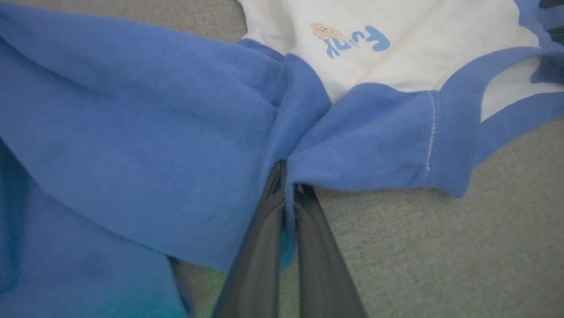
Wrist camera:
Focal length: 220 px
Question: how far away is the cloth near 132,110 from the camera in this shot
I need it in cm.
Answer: I'd estimate 11.3 cm.

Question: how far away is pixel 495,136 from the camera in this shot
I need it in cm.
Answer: I'd estimate 12.1 cm.

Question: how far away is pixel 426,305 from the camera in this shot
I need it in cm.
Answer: I'd estimate 9.4 cm.

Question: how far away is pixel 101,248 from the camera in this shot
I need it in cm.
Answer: I'd estimate 9.5 cm.

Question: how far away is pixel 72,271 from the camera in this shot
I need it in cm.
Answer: I'd estimate 9.0 cm.

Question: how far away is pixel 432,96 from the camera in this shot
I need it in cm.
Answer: I'd estimate 10.7 cm.

